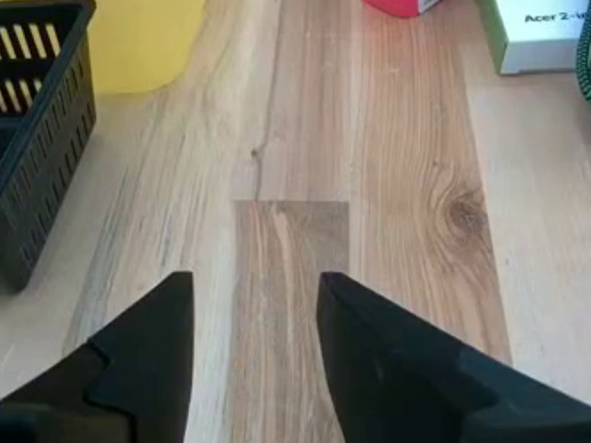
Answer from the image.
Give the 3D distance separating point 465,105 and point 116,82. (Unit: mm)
approximately 142 mm
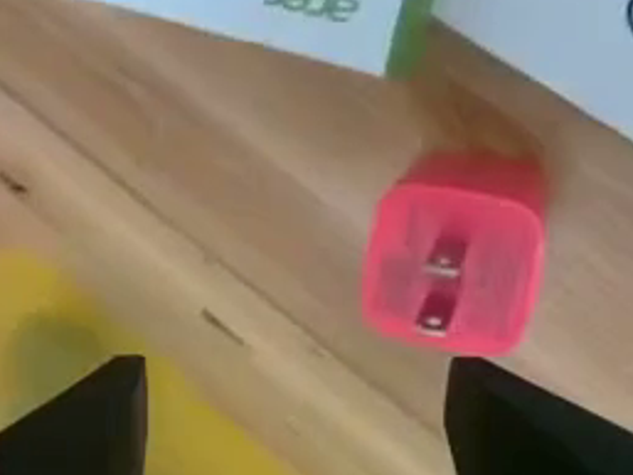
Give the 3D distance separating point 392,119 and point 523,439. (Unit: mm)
approximately 121 mm
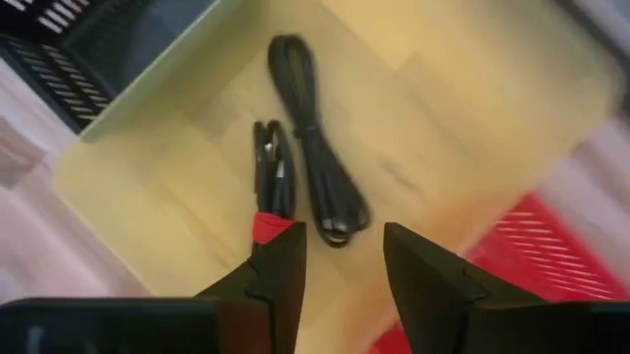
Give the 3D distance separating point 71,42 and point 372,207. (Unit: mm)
approximately 251 mm
